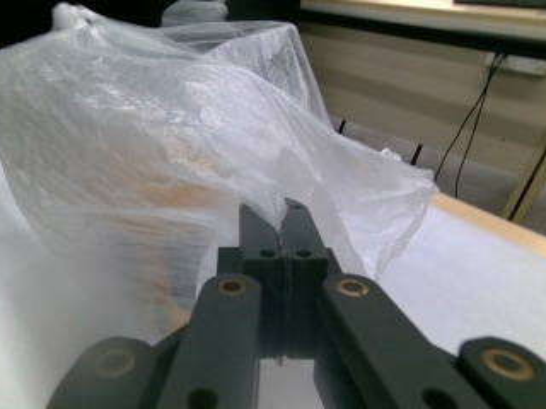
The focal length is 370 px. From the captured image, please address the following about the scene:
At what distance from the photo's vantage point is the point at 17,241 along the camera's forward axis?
0.37 meters

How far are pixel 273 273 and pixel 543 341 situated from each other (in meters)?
0.32

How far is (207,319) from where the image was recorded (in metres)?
0.06

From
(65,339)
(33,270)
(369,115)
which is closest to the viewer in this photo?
(65,339)

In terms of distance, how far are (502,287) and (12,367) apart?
419mm

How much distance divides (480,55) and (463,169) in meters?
0.52

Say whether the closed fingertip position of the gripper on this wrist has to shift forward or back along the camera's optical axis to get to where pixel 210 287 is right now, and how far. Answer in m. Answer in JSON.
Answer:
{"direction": "back", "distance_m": 0.042}

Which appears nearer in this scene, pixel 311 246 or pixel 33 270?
pixel 311 246

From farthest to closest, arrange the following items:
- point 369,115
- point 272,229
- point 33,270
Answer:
point 369,115, point 33,270, point 272,229

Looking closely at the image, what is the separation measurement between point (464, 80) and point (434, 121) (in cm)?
18.7

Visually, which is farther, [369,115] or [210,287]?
[369,115]

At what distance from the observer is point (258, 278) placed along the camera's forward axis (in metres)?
0.08

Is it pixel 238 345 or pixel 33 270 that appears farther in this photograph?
pixel 33 270

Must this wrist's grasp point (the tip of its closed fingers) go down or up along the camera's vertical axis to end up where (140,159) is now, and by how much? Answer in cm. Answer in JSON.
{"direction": "up", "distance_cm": 2.7}

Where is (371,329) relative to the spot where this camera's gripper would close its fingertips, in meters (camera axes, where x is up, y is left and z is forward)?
(-0.014, -0.017, -0.052)

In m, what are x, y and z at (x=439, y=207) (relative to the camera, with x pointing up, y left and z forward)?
(-0.003, -0.207, 0.486)

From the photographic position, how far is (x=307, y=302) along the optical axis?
0.271 ft

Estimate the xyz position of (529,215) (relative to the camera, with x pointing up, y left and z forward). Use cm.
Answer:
(-4.5, -102.9, 159.0)

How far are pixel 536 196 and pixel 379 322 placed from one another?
1706 mm

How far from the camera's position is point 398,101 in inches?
62.37

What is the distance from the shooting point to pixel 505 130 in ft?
4.55

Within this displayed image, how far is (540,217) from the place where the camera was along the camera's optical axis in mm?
1576

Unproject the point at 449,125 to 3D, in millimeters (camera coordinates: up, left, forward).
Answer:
(307, -677, 1498)

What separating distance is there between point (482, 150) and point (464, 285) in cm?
129.3

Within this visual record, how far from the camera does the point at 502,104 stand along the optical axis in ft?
4.44

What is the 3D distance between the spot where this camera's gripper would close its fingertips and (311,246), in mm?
27

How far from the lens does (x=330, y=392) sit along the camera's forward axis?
0.233 feet
